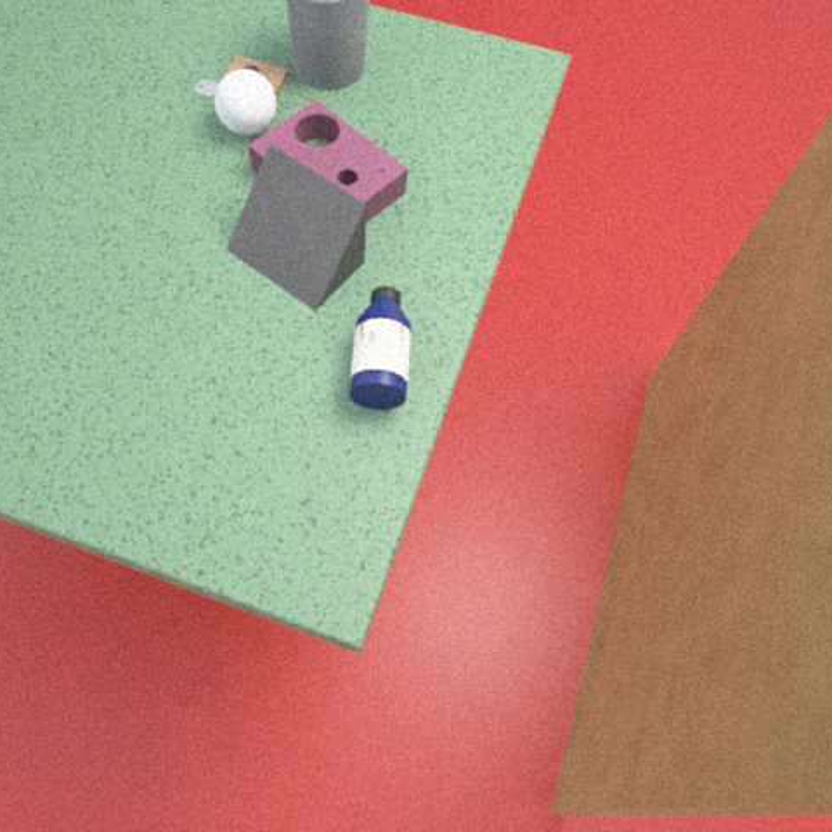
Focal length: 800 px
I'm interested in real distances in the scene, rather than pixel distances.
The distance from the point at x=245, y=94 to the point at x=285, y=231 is 17 centimetres.
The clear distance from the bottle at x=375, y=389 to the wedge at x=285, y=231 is 4 centimetres.
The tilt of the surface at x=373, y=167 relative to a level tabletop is 0 deg.
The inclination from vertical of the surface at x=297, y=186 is 42 deg.
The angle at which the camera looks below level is 63 deg.
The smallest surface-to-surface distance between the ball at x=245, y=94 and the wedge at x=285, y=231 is 9 centimetres.
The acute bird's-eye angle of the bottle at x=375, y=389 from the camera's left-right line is 87 deg.
